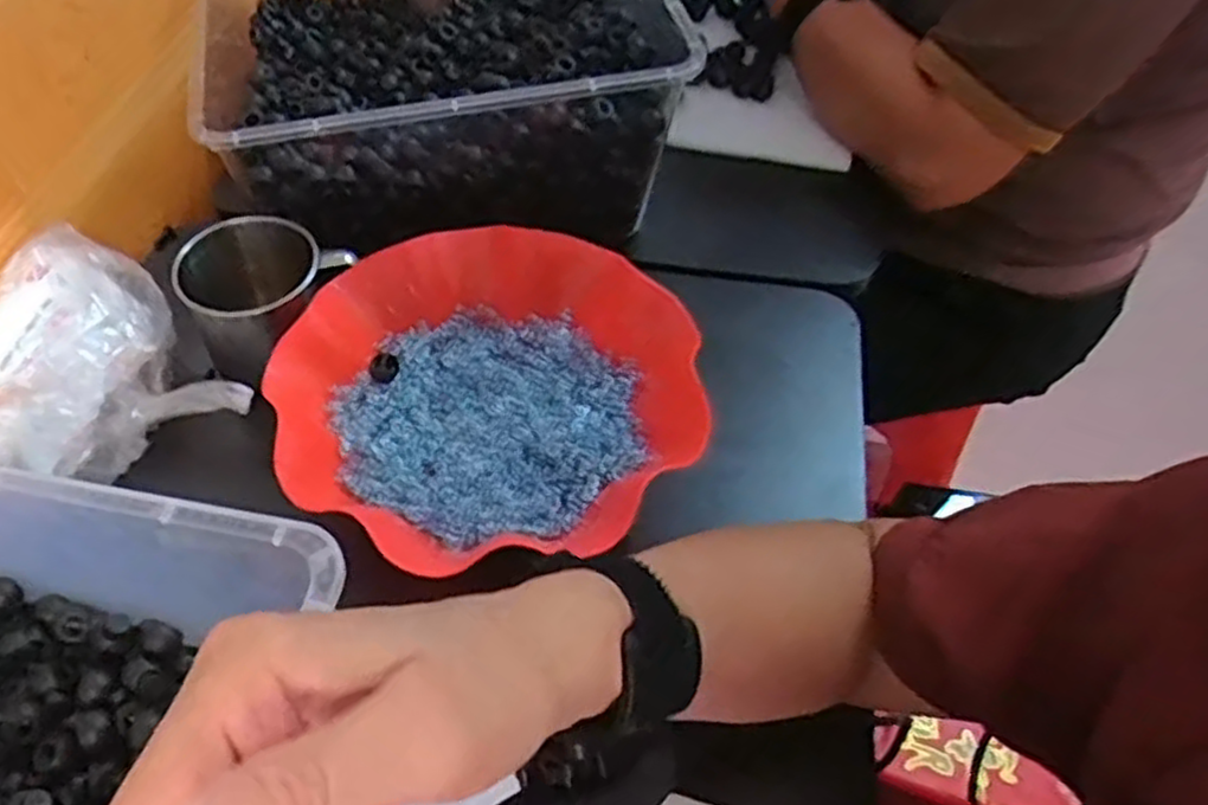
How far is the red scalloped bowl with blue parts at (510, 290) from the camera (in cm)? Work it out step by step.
Opposite edges: (266, 400), (708, 400)
Actual size: about 24.6 cm
Size in the image = 708 - 266 = 442 px
Focal length: about 860 px
Distance from the camera = focal length * actual size / size in the image = 860 * 24.6 / 442 = 47.9 cm
